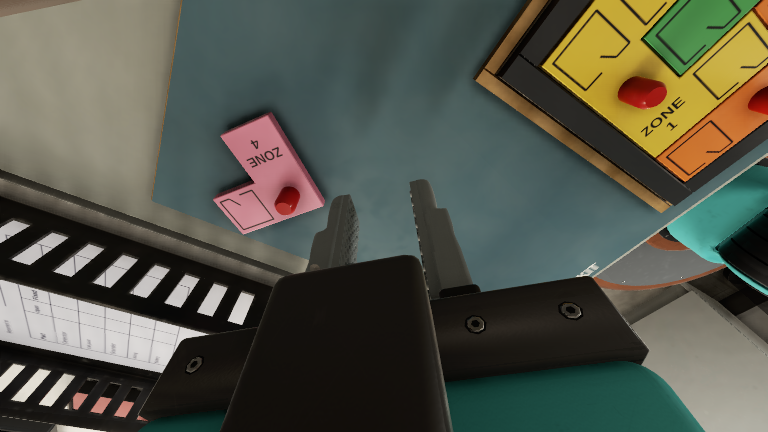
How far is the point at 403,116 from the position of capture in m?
0.184

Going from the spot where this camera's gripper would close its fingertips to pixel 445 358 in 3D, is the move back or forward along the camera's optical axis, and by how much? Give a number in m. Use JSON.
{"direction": "back", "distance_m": 0.097}

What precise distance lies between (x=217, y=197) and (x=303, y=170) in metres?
0.067

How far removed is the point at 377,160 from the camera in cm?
20.2

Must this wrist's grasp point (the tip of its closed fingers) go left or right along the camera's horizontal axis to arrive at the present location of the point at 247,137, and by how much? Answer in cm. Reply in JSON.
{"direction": "left", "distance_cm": 8.5}

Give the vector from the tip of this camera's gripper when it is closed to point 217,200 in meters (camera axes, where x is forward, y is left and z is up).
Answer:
(0.049, 0.119, 0.004)

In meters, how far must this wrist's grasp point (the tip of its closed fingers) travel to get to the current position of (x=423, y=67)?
0.083

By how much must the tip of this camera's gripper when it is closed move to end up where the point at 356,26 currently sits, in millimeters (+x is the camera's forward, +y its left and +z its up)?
(-3, 14, 95)

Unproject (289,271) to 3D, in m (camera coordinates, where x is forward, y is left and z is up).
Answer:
(0.280, 0.091, -0.054)

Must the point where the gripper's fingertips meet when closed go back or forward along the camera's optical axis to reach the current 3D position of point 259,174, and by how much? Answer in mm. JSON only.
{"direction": "forward", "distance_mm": 38}

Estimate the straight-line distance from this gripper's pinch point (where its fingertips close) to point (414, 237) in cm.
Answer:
9.1

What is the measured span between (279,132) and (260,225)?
0.254 ft

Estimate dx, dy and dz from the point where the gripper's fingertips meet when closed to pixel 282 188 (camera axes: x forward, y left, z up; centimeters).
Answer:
(4.4, 7.1, 1.2)

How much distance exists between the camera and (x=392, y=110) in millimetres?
182

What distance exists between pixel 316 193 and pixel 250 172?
0.149 feet

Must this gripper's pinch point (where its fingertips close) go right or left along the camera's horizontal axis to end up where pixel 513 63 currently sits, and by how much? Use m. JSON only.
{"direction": "right", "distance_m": 0.070}

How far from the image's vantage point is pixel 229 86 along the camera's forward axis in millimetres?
172

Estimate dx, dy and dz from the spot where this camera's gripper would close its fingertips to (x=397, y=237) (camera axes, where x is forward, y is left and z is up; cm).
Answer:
(8.3, -1.2, -2.5)

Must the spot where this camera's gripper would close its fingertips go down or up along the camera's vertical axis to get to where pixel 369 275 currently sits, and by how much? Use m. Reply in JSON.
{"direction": "down", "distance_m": 0.019}

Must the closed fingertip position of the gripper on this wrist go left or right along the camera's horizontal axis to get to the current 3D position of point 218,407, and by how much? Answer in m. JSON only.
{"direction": "left", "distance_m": 0.037}
